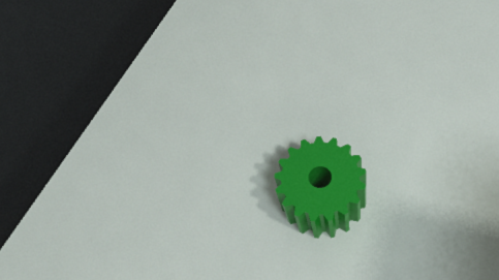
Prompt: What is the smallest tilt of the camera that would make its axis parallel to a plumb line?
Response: 30°

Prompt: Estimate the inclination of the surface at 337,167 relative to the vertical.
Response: 89°

